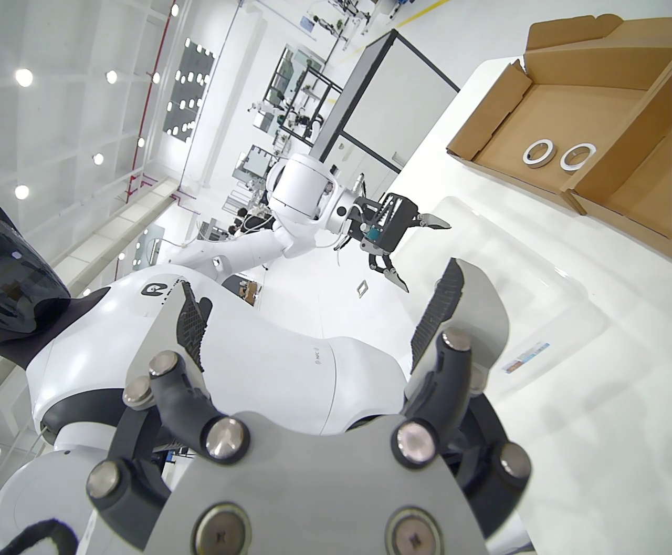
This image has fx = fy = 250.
Q1. the depth at the spot at pixel (348, 290)? Roughly is fine. Write numbers in words.
A1. two hundred eleven centimetres

Q2. Farther one, the spot at pixel (54, 90) or the spot at pixel (159, 153)?
A2. the spot at pixel (159, 153)

Q3. Work out how far the spot at pixel (563, 192) is from the camera's viewpoint. Roughly is fine. Write numbers in words.
A3. thirty-one centimetres

Q4. Give the depth of the spot at pixel (293, 105) relative to the camera. Roughly is fine. Write numbers in words.
A4. three hundred eighty-one centimetres

Q5. What is the distance between the camera and the spot at pixel (406, 169)? Roughly is fine. Write numbers in words.
A5. eighty-three centimetres

